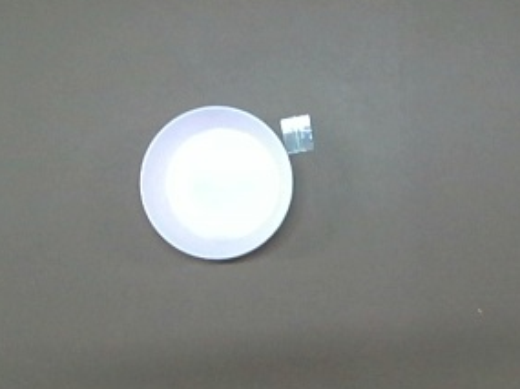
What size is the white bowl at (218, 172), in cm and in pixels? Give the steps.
Physical size ≈ 12.5 cm
Edge pixels: (216, 106), (216, 258)
Size in pixels = 258 - 106 = 152 px
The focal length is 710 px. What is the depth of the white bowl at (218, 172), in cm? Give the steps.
Depth = focal length × physical size / size in pixels = 710 × 12.5 / 152 = 58.4 cm
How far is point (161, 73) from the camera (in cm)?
59.6
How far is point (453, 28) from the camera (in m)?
0.590
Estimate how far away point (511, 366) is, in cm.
58.9
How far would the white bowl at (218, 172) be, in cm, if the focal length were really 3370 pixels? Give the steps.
Depth = focal length × physical size / size in pixels = 3370 × 12.5 / 152 = 277.1 cm
